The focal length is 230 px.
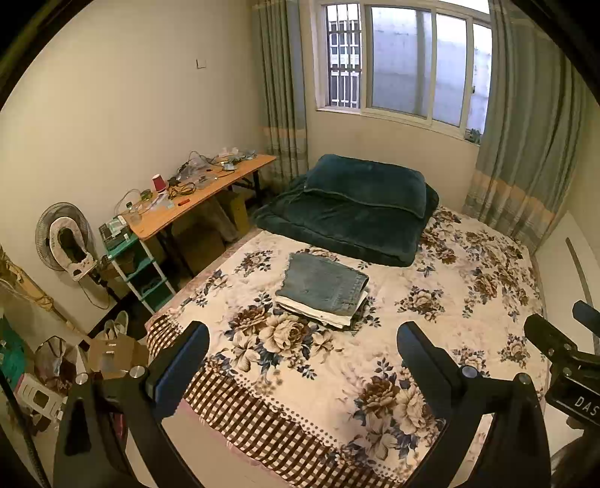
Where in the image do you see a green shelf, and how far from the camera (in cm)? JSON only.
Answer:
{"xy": [139, 270], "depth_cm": 123.6}

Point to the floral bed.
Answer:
(431, 338)

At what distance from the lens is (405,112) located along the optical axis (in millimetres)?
1497

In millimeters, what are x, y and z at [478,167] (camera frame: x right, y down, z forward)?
(1286, -639, 1213)

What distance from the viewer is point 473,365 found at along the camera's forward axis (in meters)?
0.675

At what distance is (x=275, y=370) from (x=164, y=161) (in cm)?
164.5

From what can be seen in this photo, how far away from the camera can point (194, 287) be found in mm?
1121

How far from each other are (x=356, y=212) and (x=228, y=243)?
4.034ft

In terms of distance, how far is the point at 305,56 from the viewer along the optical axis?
1.484m

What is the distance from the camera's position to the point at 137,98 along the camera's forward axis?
1.051m

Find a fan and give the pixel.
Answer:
[62,237]

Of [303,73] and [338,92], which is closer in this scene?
[303,73]

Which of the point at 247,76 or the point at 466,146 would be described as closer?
the point at 466,146

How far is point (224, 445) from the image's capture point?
1.931ft

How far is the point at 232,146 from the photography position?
6.319 ft

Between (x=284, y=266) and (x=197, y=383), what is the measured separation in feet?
2.164

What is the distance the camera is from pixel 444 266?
1.055 metres

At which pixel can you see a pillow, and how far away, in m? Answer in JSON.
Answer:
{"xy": [373, 183], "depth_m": 1.195}

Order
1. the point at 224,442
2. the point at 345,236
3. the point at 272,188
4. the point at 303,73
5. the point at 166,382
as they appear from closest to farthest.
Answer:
the point at 166,382, the point at 224,442, the point at 345,236, the point at 303,73, the point at 272,188

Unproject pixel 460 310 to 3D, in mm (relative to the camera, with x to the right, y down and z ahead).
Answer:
(741, 244, 868)

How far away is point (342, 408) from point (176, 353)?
0.744 meters

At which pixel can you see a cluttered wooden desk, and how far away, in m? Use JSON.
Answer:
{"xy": [199, 195], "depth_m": 1.342}
